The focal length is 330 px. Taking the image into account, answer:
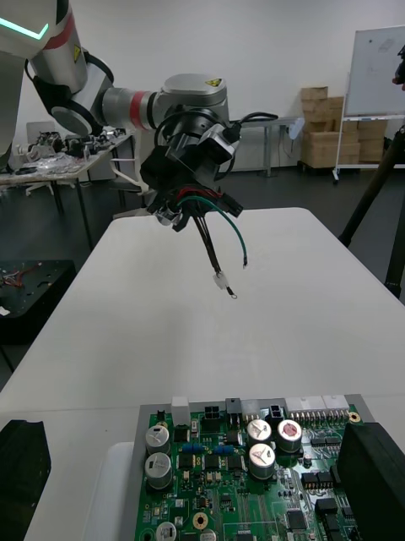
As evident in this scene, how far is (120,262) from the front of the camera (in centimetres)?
90.5

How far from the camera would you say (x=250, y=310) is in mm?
664

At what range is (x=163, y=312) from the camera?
2.210 feet

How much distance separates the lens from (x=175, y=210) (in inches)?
17.38

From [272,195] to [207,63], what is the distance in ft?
6.897

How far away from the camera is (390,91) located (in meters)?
3.924

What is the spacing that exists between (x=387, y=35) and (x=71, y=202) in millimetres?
4223

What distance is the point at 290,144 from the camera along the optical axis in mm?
5135

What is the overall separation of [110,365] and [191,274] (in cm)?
33.9

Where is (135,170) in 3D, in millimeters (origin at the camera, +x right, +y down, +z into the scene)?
(-566, -916, 3006)

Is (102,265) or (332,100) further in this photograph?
(332,100)

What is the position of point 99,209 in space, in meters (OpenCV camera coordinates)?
(-1.186, -0.747, 3.984)

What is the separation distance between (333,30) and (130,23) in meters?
2.701

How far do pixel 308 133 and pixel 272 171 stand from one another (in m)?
0.770

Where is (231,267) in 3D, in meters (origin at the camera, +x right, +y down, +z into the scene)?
(0.085, -0.010, 0.837)

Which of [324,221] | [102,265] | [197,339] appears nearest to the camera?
[197,339]

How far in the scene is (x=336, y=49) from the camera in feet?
14.652

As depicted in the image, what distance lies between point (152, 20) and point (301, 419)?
533.3 centimetres

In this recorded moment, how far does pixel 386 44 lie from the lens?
147.07 inches

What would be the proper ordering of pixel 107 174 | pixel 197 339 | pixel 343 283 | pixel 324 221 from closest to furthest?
pixel 197 339 → pixel 343 283 → pixel 324 221 → pixel 107 174

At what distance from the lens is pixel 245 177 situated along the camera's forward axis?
510.3 centimetres

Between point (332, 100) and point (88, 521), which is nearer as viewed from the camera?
point (88, 521)
